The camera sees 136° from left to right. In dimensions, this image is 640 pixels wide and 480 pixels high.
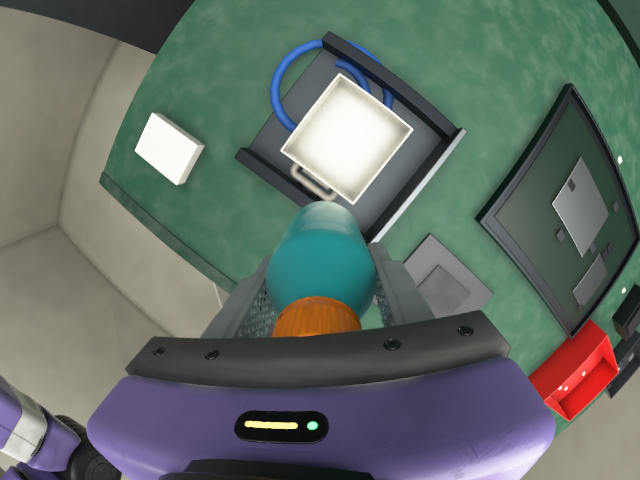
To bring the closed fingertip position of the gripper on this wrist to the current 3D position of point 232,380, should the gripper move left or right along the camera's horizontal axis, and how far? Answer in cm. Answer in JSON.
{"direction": "left", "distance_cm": 2.5}

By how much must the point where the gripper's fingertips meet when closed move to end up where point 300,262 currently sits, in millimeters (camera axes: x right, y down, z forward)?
(-12, -7, -68)

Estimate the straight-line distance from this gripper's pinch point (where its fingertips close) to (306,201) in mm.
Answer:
217

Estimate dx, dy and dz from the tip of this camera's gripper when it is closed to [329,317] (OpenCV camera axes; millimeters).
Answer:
(0, 7, -103)

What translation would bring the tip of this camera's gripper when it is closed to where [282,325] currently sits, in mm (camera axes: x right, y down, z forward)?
(-16, 11, -101)

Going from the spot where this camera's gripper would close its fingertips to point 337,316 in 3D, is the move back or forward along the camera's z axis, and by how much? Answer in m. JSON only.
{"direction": "back", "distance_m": 0.101}

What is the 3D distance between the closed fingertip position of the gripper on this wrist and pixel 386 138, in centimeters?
27.0

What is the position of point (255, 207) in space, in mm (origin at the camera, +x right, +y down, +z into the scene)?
(-107, -54, 437)

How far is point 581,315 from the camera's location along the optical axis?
1.438 ft

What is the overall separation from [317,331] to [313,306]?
1.4 cm

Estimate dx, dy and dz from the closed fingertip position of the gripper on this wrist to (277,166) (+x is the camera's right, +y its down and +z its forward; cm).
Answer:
(-7.1, -13.3, 22.6)

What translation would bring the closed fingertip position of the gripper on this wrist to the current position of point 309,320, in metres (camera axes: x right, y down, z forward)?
(-0.007, 0.008, -0.104)

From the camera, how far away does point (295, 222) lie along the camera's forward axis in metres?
0.17

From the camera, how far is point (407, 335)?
0.07 metres

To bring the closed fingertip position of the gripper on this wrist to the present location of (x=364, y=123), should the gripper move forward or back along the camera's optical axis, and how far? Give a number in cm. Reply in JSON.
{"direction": "forward", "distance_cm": 18.4}

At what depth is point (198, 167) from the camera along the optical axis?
42.2cm

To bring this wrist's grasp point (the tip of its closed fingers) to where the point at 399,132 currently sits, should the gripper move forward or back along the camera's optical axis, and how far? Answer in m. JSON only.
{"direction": "forward", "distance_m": 0.184}

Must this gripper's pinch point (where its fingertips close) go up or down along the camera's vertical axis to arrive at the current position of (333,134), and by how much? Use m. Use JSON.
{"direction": "up", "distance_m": 0.174}

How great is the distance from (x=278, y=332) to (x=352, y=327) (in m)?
0.02
